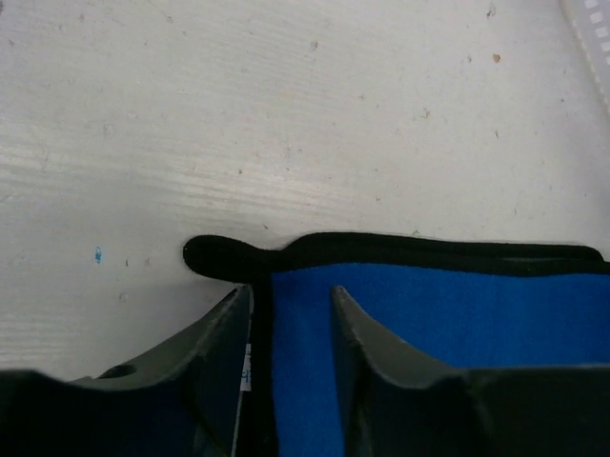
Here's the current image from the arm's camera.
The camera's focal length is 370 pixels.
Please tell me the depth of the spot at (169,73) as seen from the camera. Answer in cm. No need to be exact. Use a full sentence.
From the viewpoint of this photo, the spot at (169,73) is 15 cm away.
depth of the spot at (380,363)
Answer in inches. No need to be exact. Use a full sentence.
The distance between the lens and the spot at (380,363) is 3 in.
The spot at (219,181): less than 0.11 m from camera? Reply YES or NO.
NO
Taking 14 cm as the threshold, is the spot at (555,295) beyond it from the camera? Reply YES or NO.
YES
